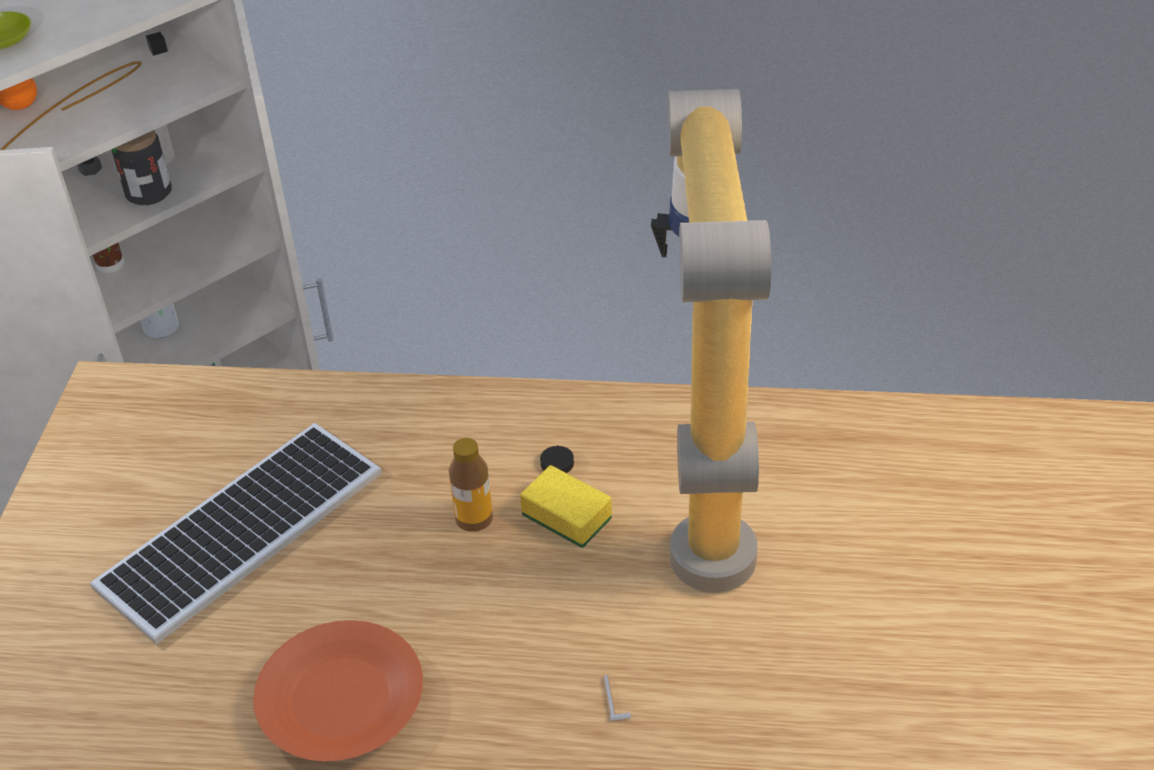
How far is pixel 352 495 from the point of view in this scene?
1910 mm

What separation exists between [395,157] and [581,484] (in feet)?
7.230

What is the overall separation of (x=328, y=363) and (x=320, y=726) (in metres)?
1.732

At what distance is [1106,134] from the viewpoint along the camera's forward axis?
3847 millimetres

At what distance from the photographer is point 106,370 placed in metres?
2.106

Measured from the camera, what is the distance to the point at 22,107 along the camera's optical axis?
2.686 metres

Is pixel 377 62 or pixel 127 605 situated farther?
pixel 377 62

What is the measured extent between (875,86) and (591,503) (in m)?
2.539

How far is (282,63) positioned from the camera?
167.33 inches

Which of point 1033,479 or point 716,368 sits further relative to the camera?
point 1033,479

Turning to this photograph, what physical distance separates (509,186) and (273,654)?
87.70 inches

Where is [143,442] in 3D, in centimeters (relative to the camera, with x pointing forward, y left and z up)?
(199.8, 57.7, -7.6)

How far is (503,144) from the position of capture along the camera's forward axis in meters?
3.914

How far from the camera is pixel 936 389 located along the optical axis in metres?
3.186

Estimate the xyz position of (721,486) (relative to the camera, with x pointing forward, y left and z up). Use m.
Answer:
(1.667, -0.161, -0.113)

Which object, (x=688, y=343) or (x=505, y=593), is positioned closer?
(x=505, y=593)

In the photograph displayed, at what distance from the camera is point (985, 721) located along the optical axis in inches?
64.35
